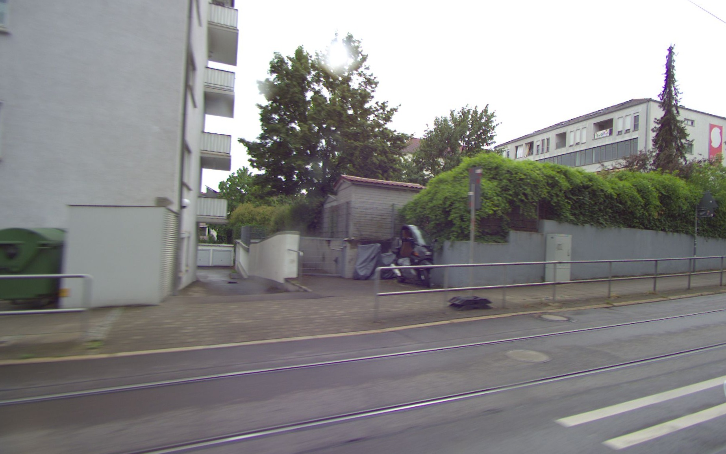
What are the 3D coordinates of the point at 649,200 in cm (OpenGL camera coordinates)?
(1079, 96, -1448)

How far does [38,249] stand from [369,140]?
46.2 ft

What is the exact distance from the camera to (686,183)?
16.3m

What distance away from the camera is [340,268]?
44.2 ft

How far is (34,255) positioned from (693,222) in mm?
22182

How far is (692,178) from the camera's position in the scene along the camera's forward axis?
17.4 m

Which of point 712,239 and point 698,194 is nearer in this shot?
point 698,194

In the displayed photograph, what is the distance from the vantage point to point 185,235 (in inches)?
581

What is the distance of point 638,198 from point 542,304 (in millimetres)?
9345

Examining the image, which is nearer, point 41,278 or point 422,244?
point 41,278

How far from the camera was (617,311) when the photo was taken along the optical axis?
24.9ft

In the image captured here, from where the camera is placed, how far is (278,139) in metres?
20.4

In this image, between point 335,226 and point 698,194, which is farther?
point 698,194

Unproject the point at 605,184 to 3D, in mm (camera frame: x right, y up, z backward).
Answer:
(8306, 1398, -13215)

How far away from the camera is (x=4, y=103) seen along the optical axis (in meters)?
8.92

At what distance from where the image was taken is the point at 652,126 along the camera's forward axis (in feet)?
68.0

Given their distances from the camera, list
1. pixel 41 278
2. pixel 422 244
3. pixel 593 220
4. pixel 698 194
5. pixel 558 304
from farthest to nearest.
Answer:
pixel 698 194
pixel 593 220
pixel 422 244
pixel 558 304
pixel 41 278

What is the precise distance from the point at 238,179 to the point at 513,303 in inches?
2361

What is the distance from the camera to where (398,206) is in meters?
14.1

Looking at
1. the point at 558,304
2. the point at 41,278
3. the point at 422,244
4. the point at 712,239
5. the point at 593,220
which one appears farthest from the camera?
the point at 712,239

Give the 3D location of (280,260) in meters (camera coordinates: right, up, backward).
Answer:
(-2.75, -1.05, -12.87)

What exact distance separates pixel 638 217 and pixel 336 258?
1141 cm

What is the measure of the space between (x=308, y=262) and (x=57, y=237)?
10344 millimetres
